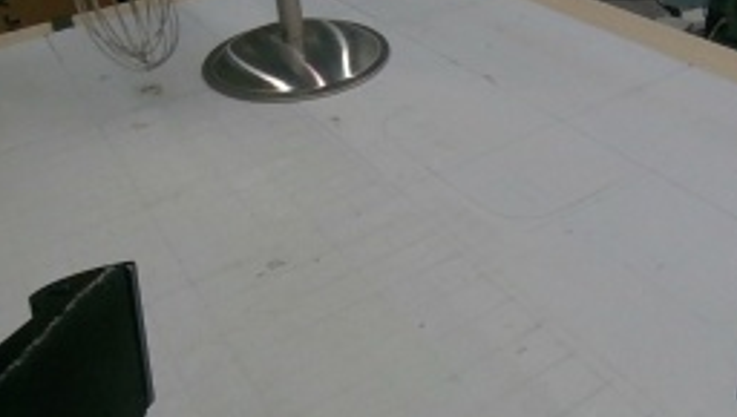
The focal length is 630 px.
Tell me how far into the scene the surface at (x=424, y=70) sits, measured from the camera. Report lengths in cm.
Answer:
Maybe 47.6 centimeters.
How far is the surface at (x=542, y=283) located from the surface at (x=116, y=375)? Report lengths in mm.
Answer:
That's roughly 237 millimeters.
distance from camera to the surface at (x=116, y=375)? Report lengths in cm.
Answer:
It's roughly 8.2 centimeters from the lens.
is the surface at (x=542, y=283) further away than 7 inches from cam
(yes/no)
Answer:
yes
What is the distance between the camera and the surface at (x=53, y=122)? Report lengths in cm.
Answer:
The camera is 45.4 centimeters from the surface at (x=53, y=122).
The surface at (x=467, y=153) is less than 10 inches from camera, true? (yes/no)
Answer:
no
